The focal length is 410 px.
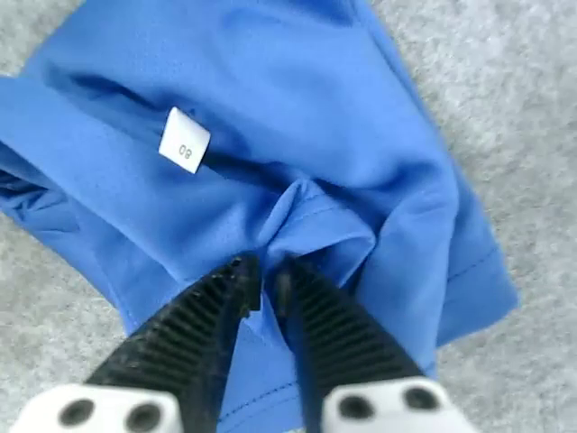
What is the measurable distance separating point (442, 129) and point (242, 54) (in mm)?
78

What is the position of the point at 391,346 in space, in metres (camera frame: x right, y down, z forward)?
(0.024, 0.031, 0.093)

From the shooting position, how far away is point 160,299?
0.135m

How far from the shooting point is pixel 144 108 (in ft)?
0.388

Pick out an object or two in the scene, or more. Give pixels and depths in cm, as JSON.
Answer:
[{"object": "blue shirt", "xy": [297, 118], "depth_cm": 11.9}, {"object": "small white label", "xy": [183, 140], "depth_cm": 11.7}]

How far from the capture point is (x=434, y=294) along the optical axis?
0.413ft

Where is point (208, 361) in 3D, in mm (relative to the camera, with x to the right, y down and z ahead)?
(-16, 33, 90)

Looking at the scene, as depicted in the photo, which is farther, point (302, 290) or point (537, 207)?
point (537, 207)

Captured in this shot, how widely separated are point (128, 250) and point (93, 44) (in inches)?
2.38

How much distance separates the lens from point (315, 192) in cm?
13.0

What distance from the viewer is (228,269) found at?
0.122m

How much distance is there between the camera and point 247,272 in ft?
0.400

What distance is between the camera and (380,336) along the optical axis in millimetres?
95

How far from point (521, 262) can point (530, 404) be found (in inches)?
3.14

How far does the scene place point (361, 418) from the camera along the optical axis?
0.240 ft

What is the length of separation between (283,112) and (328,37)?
24 mm

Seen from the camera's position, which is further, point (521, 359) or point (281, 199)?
point (521, 359)

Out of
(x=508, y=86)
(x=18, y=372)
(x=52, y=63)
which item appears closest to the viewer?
(x=52, y=63)
